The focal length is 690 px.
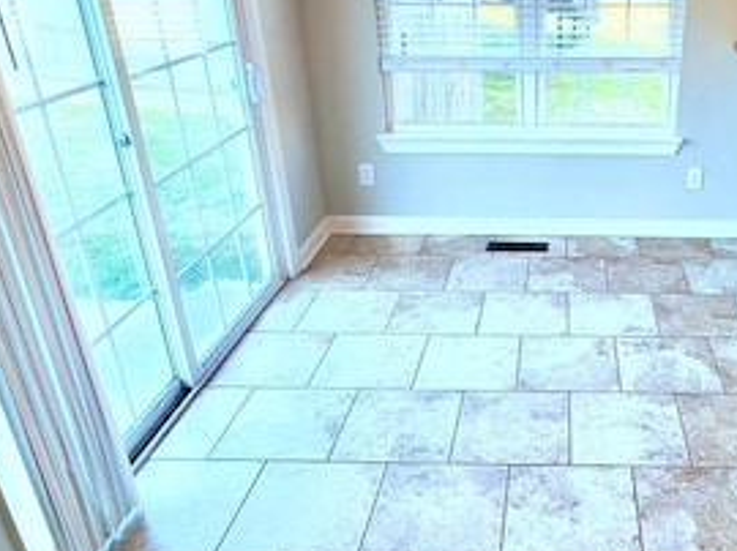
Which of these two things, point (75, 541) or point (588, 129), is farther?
point (588, 129)

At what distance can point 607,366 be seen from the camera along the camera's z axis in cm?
263

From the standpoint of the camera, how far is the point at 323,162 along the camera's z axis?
4013 millimetres

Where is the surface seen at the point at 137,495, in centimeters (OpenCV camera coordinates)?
(-63, 64, 236)

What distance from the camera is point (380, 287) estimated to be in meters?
3.49

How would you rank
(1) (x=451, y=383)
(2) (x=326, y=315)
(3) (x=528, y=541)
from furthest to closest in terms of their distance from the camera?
(2) (x=326, y=315) → (1) (x=451, y=383) → (3) (x=528, y=541)

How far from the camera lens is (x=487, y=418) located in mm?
2474

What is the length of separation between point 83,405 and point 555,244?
8.06 feet

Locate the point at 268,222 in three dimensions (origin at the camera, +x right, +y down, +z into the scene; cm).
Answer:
(-41, -26, 353)

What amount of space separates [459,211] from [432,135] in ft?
1.54

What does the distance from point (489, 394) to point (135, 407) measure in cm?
122

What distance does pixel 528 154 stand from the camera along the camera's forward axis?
3.69 metres

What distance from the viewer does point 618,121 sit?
11.6ft

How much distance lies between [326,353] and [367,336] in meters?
0.19

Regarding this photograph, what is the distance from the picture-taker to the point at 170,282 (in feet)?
8.96

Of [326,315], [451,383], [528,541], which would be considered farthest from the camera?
[326,315]

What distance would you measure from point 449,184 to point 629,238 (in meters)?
1.07

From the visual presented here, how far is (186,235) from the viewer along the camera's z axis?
288cm

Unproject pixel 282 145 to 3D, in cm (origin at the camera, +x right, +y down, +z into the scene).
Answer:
(-36, -63, 351)

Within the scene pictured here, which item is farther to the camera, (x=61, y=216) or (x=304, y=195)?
(x=304, y=195)

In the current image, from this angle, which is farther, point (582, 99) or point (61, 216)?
point (582, 99)

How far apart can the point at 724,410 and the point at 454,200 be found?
203 centimetres

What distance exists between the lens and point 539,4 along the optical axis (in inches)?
132
